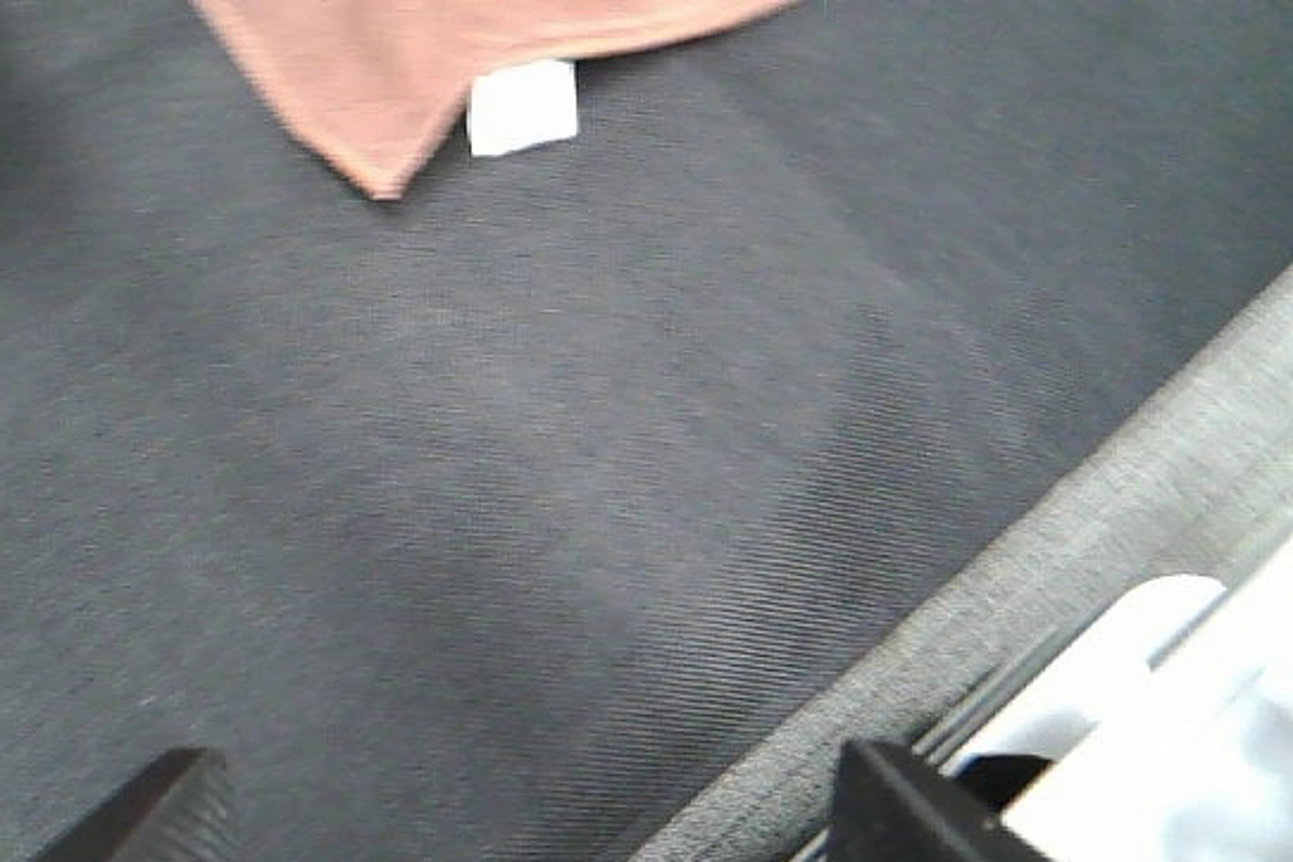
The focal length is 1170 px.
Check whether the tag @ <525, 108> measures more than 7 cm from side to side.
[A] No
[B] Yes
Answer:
[A]
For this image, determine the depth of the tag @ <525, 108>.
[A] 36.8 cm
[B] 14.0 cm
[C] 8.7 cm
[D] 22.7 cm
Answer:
[A]
